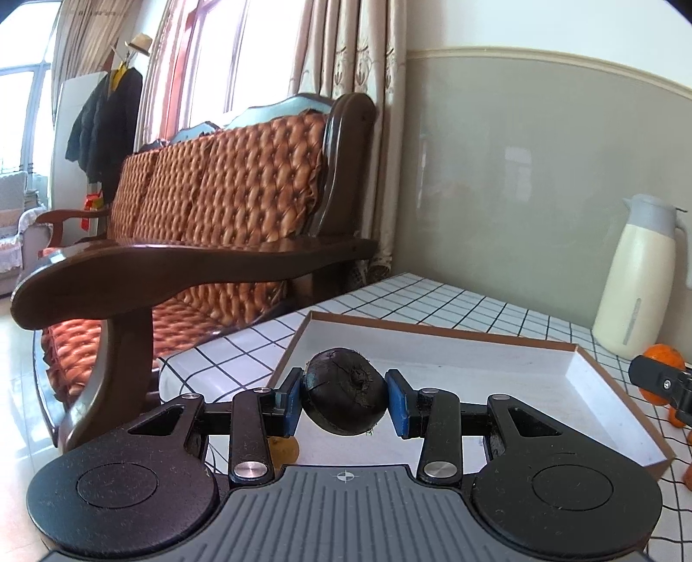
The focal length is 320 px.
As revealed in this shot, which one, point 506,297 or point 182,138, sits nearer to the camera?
point 506,297

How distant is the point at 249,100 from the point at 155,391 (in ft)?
4.043

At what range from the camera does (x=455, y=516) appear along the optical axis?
46mm

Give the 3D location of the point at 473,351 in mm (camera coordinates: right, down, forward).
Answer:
(142, 58, 336)

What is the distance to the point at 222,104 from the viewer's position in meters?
1.220

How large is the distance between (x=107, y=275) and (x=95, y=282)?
1.5 cm

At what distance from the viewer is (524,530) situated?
39mm

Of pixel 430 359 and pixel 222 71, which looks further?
pixel 222 71

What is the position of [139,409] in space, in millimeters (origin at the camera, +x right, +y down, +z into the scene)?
(-286, 152, 365)

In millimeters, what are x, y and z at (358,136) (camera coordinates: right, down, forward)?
(28, -356, 643)

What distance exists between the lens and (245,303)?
705 mm

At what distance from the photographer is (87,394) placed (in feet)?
1.055

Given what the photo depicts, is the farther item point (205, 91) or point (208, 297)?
point (205, 91)

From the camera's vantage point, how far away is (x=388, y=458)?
21.6 cm

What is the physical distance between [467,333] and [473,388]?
61mm

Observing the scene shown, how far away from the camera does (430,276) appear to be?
0.737 meters

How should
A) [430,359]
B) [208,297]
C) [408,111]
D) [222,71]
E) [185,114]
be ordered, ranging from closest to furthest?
[430,359], [408,111], [208,297], [222,71], [185,114]

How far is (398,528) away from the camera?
0.045 meters

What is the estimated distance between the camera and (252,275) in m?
0.450

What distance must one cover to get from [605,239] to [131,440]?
0.718 metres

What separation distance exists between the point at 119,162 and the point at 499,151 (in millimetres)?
2077

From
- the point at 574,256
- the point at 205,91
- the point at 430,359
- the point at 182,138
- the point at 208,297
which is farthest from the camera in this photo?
the point at 205,91

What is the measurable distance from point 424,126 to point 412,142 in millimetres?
51
